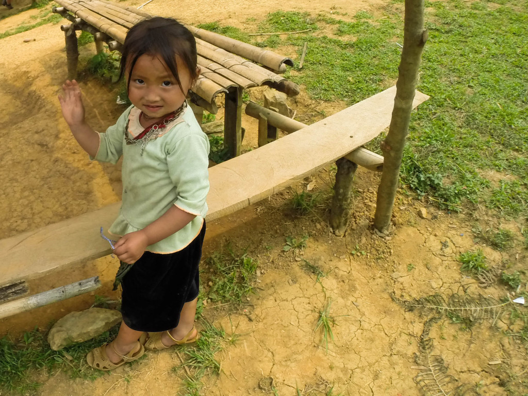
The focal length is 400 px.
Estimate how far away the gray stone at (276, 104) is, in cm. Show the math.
Edge pixels: (264, 99), (292, 110)
True size ≈ 32.9 cm
Size in the image = sqrt((292 - 264)^2 + (110 - 99)^2) = 30 px
Depth = focal length * true size / size in the image = 400 * 32.9 / 30 = 438.7 cm
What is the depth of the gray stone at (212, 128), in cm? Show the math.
Edge pixels: (201, 129), (224, 125)
True size ≈ 25.0 cm
Size in the image = sqrt((224 - 201)^2 + (129 - 125)^2) = 23 px
Depth = focal length * true size / size in the image = 400 * 25.0 / 23 = 434.8 cm
